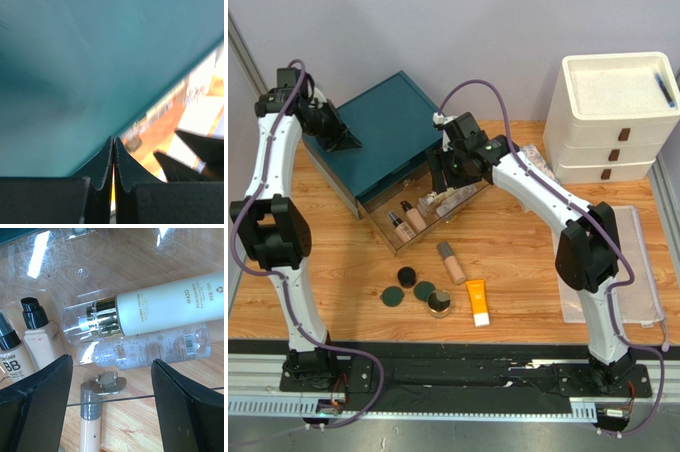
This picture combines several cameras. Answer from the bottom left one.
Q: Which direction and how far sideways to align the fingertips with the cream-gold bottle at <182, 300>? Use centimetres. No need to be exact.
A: About 6 centimetres right.
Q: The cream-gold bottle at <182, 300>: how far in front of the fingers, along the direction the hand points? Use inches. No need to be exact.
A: About 2 inches.
